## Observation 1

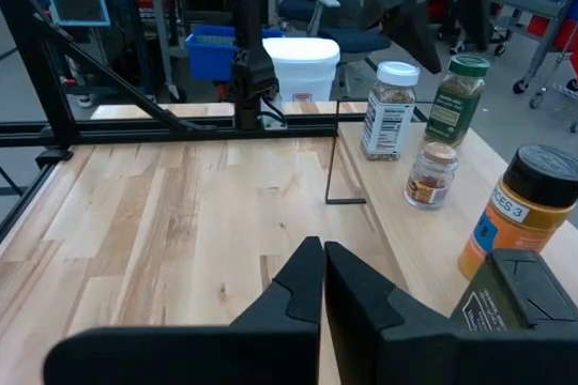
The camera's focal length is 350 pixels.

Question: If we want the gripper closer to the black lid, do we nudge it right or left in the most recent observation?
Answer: right

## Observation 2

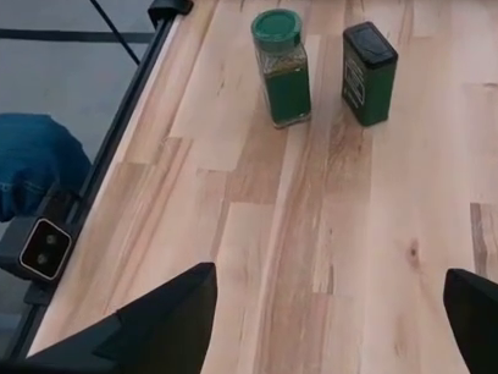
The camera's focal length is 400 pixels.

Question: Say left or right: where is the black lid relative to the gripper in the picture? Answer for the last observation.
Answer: right

